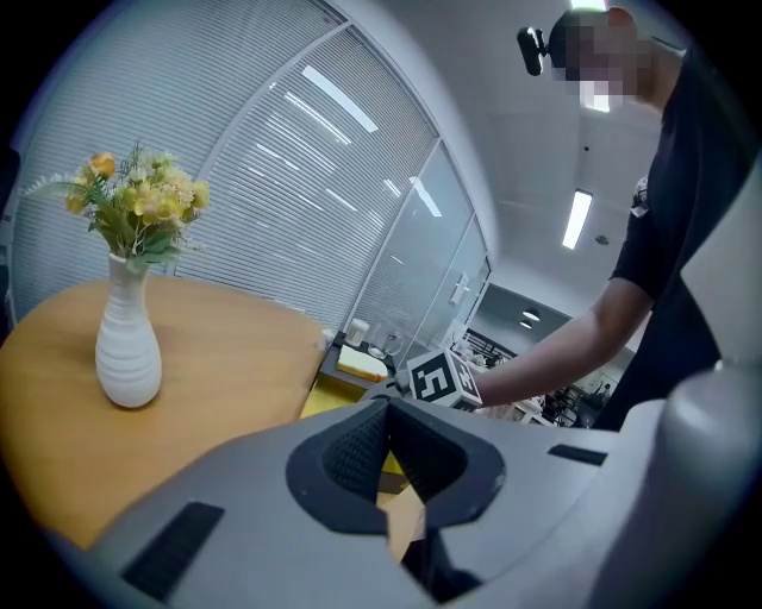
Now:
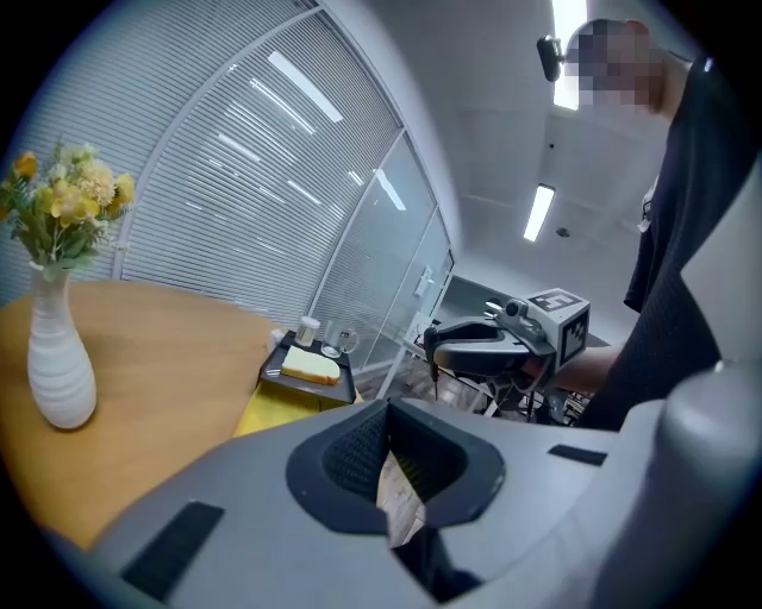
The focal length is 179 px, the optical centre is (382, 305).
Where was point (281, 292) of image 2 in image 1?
[325, 294]
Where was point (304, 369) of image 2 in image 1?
[357, 366]
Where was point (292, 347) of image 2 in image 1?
[344, 347]
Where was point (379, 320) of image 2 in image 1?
[413, 327]
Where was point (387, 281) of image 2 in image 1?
[424, 288]
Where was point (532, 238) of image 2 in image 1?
[571, 245]
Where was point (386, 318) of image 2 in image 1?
[420, 325]
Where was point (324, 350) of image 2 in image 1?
[371, 351]
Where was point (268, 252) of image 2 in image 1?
[315, 258]
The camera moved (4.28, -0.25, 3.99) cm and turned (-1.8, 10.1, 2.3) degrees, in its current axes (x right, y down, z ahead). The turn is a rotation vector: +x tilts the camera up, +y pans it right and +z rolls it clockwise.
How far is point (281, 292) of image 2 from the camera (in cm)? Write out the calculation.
Match in image 1: (325, 294)
Lens distortion: too large to triangulate
Estimated depth ≈ 99.0 cm
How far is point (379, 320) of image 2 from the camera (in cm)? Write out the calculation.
Match in image 1: (413, 327)
Lens distortion: small
With the camera's turn undone = (413, 327) rotated by (1.8, -10.1, -2.3) degrees = (382, 320)
Disparity in x = 382 − 379 = 3 px, too small to triangulate
Estimated depth ≈ 206.6 cm
